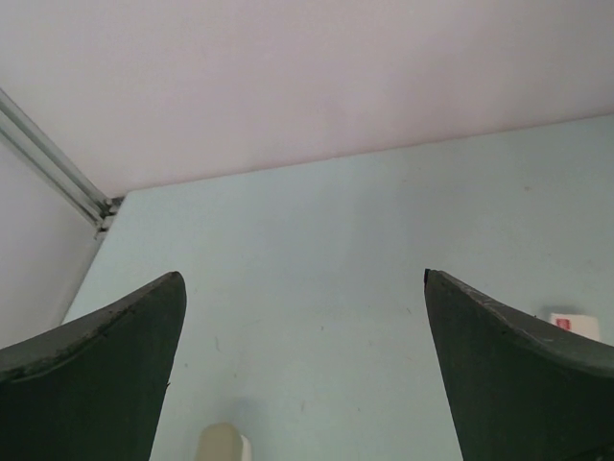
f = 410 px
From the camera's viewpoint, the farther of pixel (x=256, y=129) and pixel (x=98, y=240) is pixel (x=98, y=240).
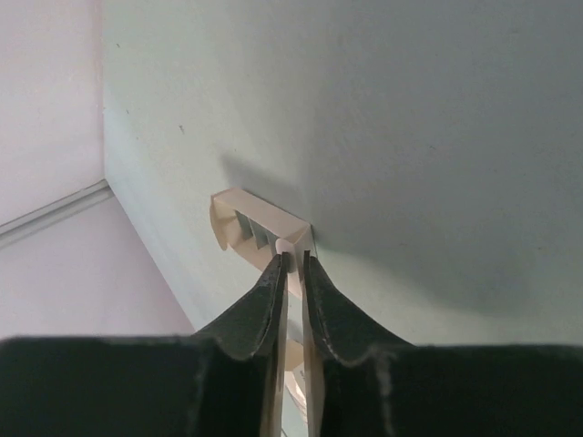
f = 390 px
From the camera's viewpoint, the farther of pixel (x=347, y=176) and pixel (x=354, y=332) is pixel (x=347, y=176).
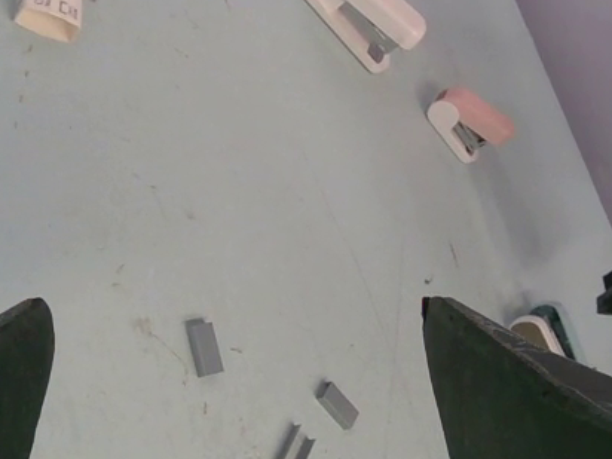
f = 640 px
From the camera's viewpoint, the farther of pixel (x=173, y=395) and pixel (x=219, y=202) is pixel (x=219, y=202).
